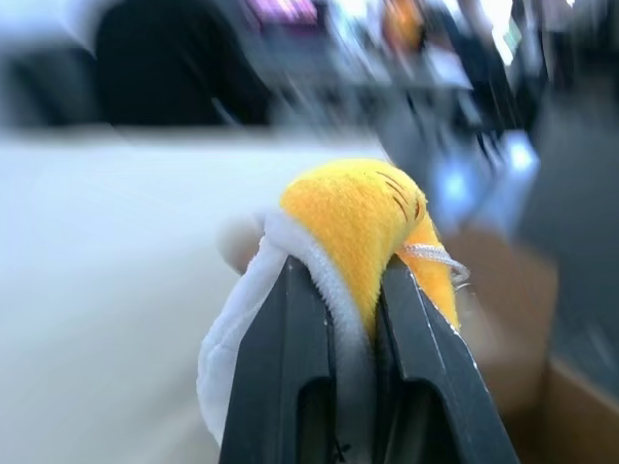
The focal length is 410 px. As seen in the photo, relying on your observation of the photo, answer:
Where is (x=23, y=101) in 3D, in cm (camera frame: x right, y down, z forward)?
(-61.9, -28.3, 86.3)

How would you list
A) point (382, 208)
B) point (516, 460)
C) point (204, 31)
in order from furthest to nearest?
point (204, 31)
point (382, 208)
point (516, 460)

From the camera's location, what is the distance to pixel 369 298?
0.071m

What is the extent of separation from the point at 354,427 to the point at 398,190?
0.050m

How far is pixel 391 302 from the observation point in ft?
0.225

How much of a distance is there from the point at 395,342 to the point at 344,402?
0.014 meters

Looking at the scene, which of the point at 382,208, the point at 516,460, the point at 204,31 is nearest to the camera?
the point at 516,460

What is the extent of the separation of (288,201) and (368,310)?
30mm

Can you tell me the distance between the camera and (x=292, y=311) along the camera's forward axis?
6.6cm

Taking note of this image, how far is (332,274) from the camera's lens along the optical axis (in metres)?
0.072

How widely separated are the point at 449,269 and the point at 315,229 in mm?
56

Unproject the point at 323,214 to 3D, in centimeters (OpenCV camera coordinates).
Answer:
(0.3, -0.3, 7.9)

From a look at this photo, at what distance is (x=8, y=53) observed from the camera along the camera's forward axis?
83.2 centimetres

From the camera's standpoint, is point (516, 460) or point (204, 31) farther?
point (204, 31)

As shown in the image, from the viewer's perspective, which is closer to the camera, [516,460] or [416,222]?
[516,460]

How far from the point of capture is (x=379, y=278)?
0.074m

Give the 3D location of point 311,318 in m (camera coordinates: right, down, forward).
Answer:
(0.000, 0.014, 0.065)

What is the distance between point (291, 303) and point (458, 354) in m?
0.028

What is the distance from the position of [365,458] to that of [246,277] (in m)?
0.044

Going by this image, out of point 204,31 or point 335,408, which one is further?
point 204,31

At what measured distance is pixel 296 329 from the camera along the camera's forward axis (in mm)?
64

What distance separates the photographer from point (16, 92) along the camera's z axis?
0.853 m

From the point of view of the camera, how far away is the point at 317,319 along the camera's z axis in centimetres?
6.5
